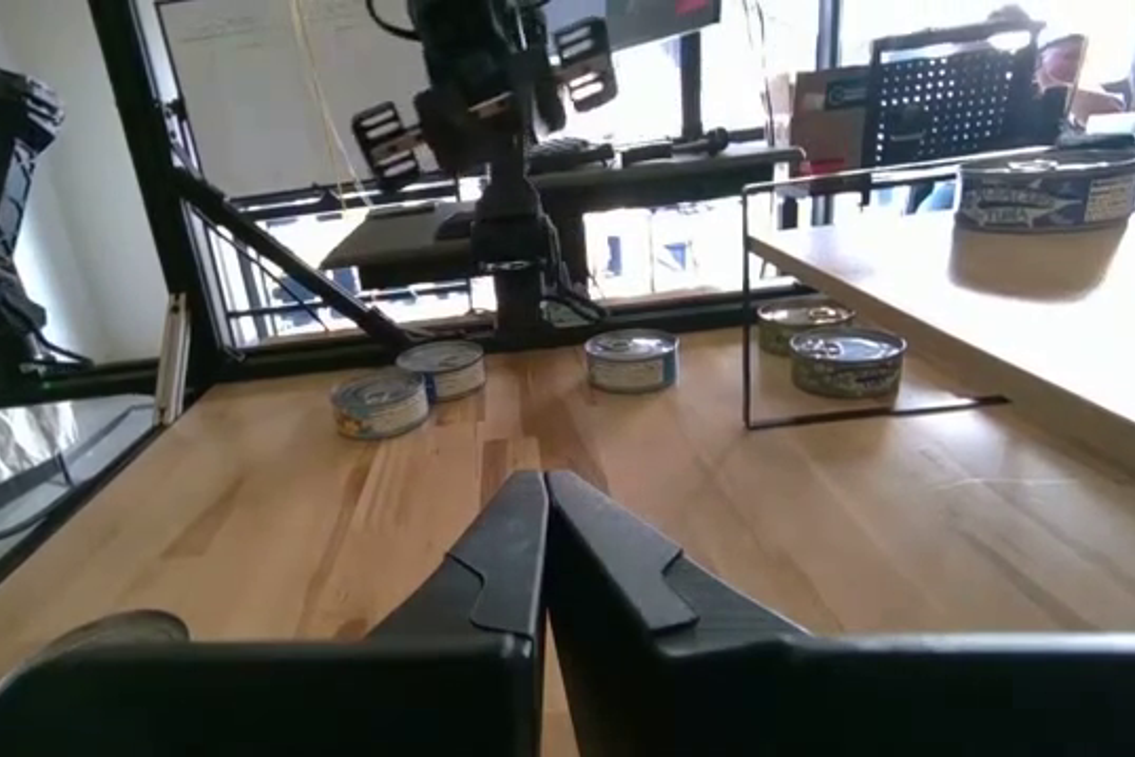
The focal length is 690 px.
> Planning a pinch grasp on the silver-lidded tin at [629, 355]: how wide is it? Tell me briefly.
The silver-lidded tin at [629, 355] is approximately 0.078 m in width.
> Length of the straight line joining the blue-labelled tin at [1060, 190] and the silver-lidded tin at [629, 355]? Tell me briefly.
The distance from the blue-labelled tin at [1060, 190] to the silver-lidded tin at [629, 355] is 0.314 m.
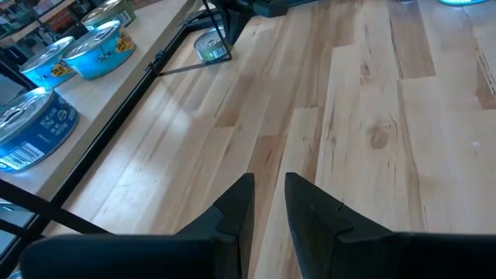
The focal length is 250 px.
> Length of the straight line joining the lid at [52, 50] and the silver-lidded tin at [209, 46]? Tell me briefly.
The distance from the lid at [52, 50] to the silver-lidded tin at [209, 46] is 0.272 m.
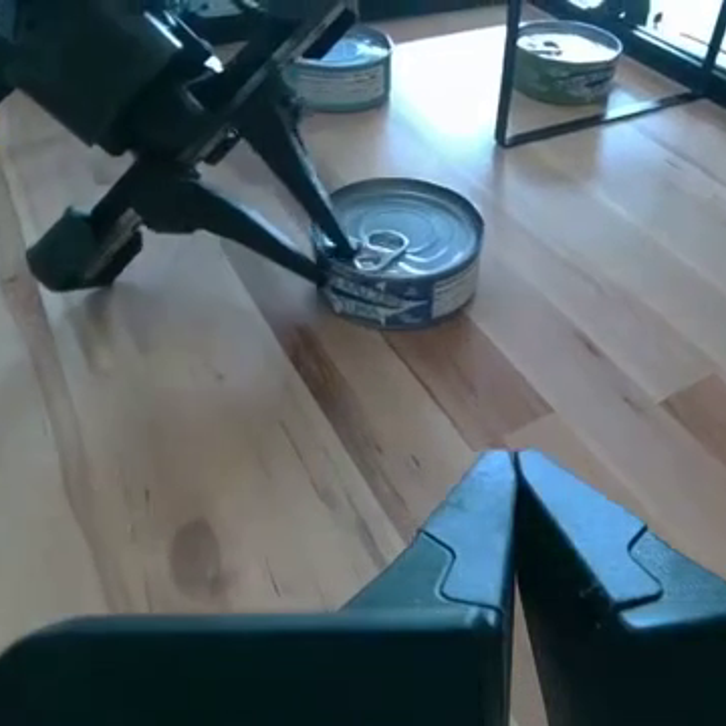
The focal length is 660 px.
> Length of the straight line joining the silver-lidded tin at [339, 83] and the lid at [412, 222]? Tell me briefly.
The distance from the silver-lidded tin at [339, 83] to the lid at [412, 222] is 0.188 m.
